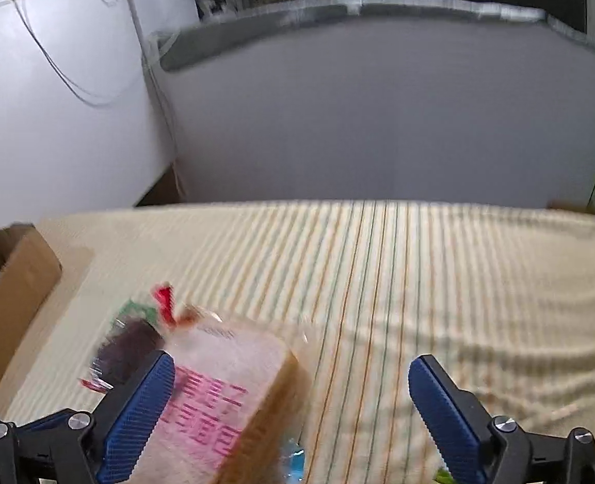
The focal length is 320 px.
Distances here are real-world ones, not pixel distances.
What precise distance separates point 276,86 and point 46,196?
19.15 inches

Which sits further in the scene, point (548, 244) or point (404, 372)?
point (548, 244)

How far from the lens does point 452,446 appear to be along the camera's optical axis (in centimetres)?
6.6

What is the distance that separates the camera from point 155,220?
30.4 centimetres

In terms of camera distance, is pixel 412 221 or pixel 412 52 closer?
pixel 412 221

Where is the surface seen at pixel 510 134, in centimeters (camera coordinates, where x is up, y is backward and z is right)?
(24.2, -54.8, 45.9)

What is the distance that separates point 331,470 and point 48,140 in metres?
0.58

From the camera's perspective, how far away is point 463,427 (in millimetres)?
64

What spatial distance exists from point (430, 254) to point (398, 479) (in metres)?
0.15

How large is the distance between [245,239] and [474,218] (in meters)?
0.19

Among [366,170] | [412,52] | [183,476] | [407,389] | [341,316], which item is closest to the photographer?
[183,476]

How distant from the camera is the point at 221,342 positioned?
5.43 inches

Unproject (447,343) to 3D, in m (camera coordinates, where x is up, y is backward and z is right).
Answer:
(-0.057, -0.163, 0.087)

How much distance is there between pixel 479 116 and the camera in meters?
0.55

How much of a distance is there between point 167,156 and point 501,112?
2.555 feet

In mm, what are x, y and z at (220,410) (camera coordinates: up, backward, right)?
(-66, -110, -30)

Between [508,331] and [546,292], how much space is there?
0.05 meters

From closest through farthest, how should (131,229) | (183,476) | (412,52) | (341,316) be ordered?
(183,476), (341,316), (131,229), (412,52)

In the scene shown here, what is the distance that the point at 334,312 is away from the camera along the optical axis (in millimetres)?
194

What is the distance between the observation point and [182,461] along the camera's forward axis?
96mm

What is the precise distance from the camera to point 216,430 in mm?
103

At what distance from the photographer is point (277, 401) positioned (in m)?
0.12

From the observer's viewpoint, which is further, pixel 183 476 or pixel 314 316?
pixel 314 316
